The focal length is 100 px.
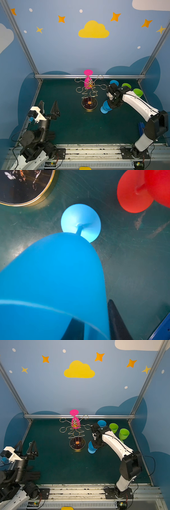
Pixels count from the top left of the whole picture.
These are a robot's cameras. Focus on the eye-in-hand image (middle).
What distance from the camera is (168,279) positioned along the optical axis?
23.8 centimetres

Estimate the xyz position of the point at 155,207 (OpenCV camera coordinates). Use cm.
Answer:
(14.1, -8.8, 18.8)

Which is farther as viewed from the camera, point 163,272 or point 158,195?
point 163,272

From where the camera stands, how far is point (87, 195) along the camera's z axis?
0.190 m

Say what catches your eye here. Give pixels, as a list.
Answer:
- blue glass (57,274)

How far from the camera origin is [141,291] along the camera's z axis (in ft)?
0.827

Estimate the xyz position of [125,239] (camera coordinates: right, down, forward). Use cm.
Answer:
(8.6, -3.1, 21.3)

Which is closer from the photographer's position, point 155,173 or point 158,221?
point 155,173

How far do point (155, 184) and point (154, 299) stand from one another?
0.879ft

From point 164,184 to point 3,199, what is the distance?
0.756 feet

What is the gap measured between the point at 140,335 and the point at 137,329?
2.3 cm

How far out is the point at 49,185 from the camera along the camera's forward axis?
0.563 ft

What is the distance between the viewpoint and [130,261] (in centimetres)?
22.8

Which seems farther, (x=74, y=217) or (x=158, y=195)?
(x=74, y=217)

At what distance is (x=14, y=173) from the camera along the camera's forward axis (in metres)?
0.168

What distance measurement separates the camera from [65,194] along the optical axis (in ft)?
0.628

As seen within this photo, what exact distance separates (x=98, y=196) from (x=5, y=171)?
155mm

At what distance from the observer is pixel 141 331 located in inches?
11.61
